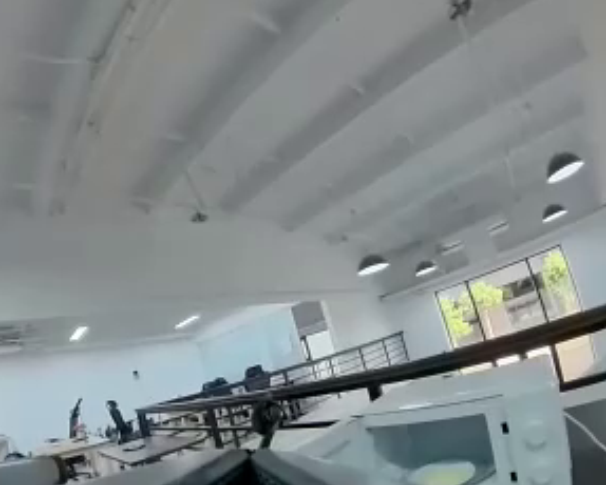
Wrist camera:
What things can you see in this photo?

A white toy-like microwave with a plate inside, a dark railing, desks, office chairs, hanging lamps, a large window and a white ceiling.

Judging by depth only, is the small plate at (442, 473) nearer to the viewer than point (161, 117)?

Yes.

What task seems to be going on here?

Possibly something involving the microwave and plate.

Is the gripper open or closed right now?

It looks closed.

